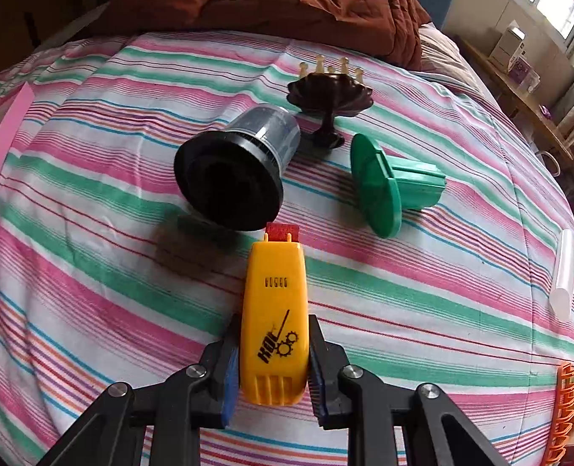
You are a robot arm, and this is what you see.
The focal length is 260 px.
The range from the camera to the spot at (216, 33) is 253 mm.
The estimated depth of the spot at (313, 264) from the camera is 143 mm.
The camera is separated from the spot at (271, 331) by 91 mm.
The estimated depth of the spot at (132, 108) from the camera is 173 mm.
